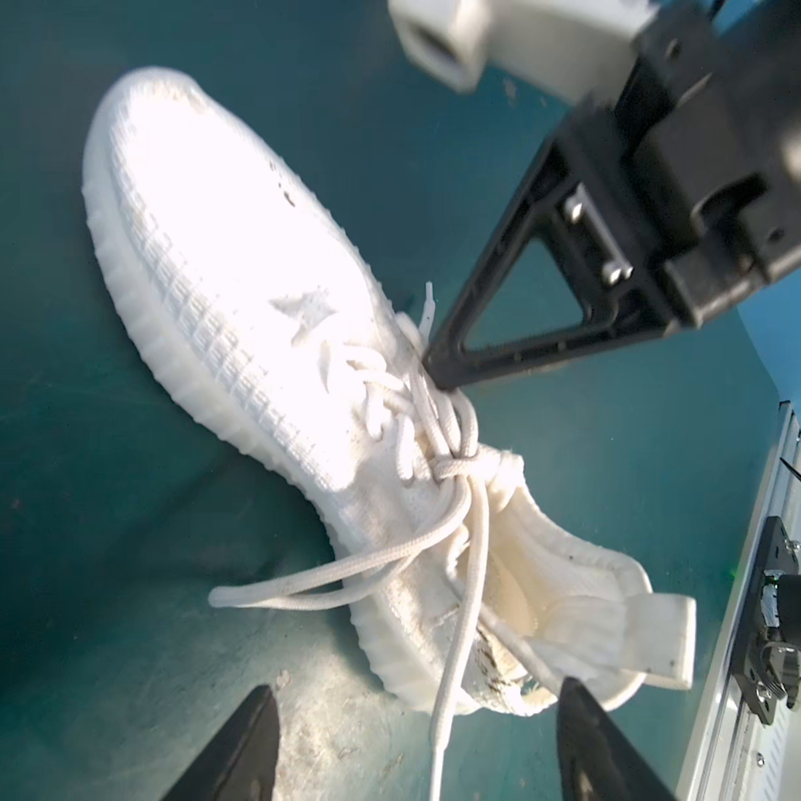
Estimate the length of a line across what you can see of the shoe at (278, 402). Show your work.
True size ≈ 20.9 cm
Opposite edges: (83, 176), (543, 708)
Size in pixels = sqrt((543 - 83)^2 + (708 - 176)^2) = 703 px
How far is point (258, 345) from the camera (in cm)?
13.7
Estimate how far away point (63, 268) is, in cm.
14.2
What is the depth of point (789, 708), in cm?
43.0
